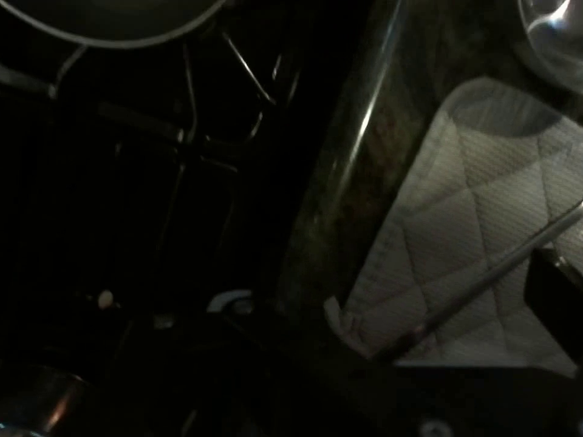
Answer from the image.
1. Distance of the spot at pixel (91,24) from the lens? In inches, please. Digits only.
12.7
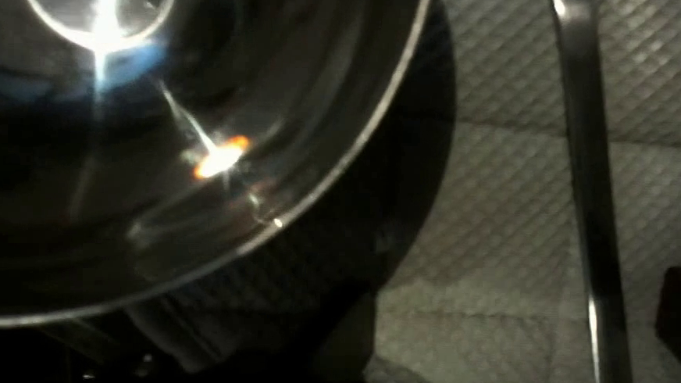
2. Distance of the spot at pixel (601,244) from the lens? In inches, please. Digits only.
5.9
